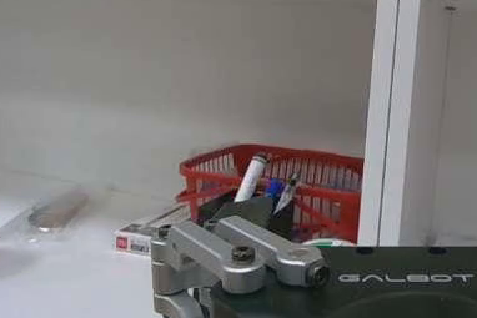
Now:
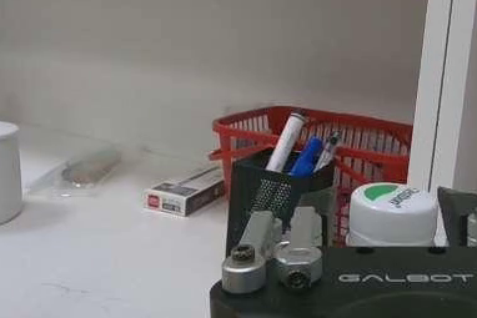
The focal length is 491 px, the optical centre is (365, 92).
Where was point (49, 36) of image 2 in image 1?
[12, 79]
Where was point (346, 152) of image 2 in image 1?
[305, 191]
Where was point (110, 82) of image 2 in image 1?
[76, 124]
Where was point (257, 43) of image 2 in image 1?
[221, 83]
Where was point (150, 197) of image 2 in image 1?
[118, 239]
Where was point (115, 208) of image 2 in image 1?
[84, 252]
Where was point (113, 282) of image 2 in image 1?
out of view
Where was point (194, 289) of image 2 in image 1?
out of view
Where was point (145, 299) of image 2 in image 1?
out of view
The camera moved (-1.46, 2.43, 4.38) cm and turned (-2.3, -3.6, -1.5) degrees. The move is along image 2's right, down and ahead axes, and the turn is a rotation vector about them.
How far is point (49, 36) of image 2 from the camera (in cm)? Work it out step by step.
In image 1: (12, 79)
Lens distortion: small
Corrected for the turn = (12, 79) rotated by (2.3, 3.6, 1.5) degrees = (57, 52)
Disparity in y = 52 - 36 = 16 px
Pixels from centre = 52 - 92 = -40 px
Depth = (focal length * move down - pixels from centre * move ahead) / disparity = (491 * 2.43 - (-40) * 4.38) / 16 = (1193.13 - (-175.2)) / 16 = 1368.33 / 16 = 85.5 cm
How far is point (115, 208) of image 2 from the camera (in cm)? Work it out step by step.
In image 1: (84, 252)
Lens distortion: small
Corrected for the turn = (84, 252) rotated by (2.3, 3.6, 1.5) degrees = (123, 219)
Disparity in y = 219 - 208 = 11 px
Pixels from centre = 219 - 92 = 127 px
Depth = (focal length * move down - pixels from centre * move ahead) / disparity = (491 * 2.43 - 127 * 4.38) / 11 = (1193.13 - 556.26) / 11 = 636.87 / 11 = 57.9 cm
